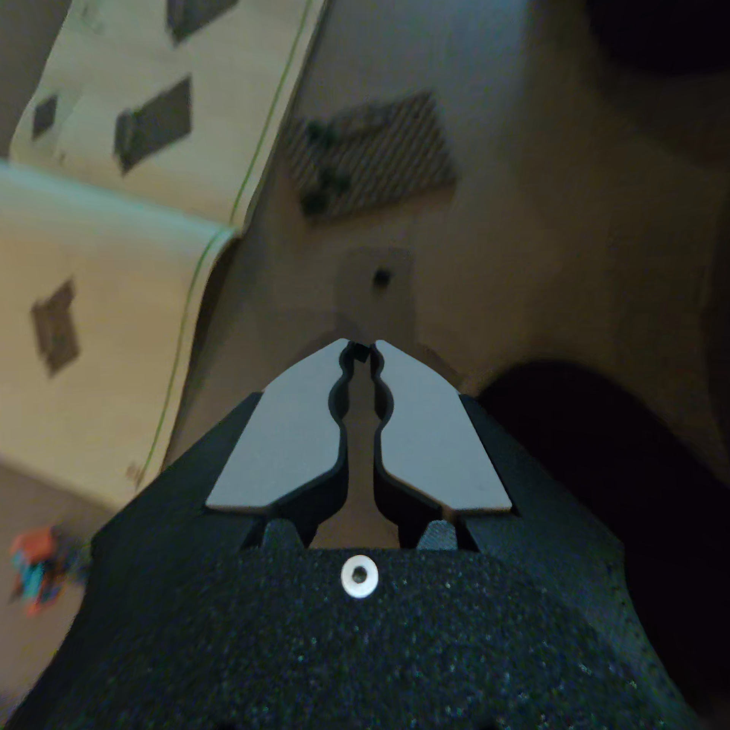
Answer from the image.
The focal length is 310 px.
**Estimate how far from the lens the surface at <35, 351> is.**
19.8 centimeters

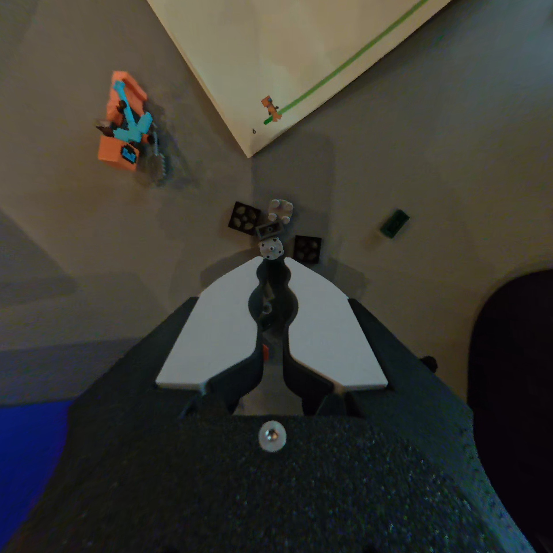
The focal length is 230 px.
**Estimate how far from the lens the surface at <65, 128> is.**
13.3 centimeters

